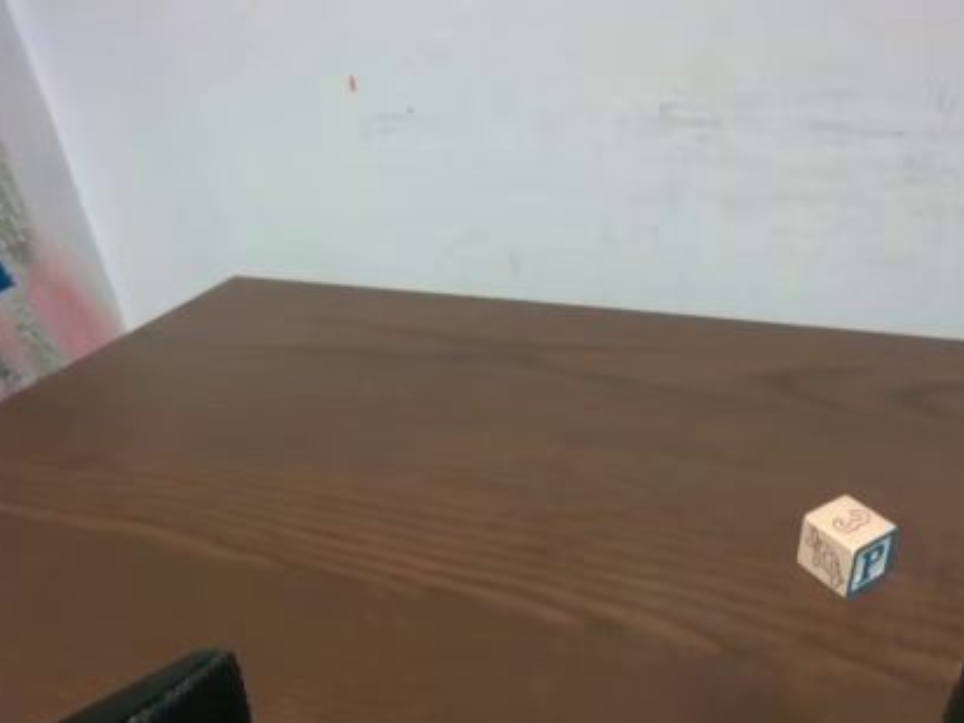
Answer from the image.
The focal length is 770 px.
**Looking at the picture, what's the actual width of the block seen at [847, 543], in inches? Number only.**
1.9

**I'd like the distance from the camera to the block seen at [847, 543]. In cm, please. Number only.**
33.9

